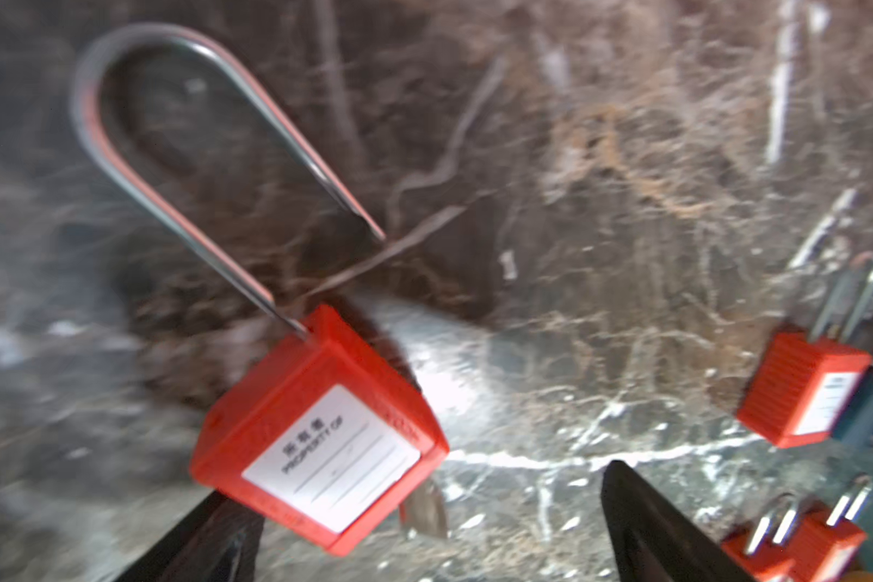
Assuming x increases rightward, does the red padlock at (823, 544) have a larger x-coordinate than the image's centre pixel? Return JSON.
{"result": "yes"}
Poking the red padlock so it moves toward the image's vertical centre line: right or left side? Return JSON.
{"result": "right"}
